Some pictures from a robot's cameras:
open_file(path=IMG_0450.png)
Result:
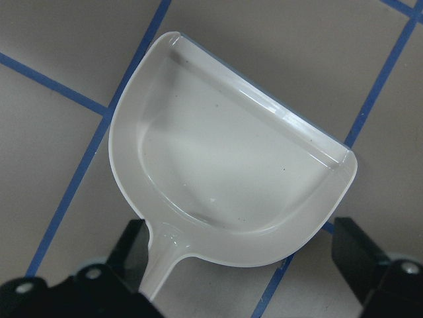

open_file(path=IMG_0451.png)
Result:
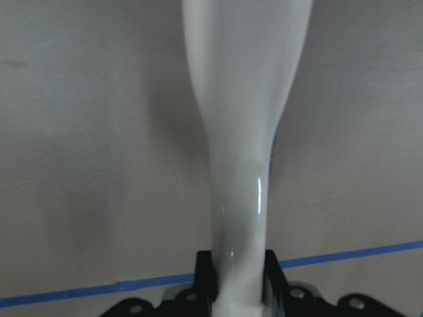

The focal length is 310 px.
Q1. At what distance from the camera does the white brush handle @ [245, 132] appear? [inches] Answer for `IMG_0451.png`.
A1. 4.7 in.

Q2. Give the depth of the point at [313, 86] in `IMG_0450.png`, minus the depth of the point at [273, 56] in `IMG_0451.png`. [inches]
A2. 8.7 in.

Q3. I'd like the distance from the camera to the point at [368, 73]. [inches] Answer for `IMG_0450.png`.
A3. 13.3 in.

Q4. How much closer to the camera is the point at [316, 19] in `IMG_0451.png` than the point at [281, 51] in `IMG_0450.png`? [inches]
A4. 7.0 in.

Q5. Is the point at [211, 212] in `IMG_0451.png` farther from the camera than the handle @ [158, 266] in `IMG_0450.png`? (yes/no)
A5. No.

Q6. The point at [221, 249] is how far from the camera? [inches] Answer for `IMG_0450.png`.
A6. 12.4 in.

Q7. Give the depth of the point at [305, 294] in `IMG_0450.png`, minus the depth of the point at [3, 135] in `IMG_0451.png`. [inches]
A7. 6.7 in.

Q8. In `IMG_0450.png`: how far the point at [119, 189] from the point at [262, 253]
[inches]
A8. 6.5 in.

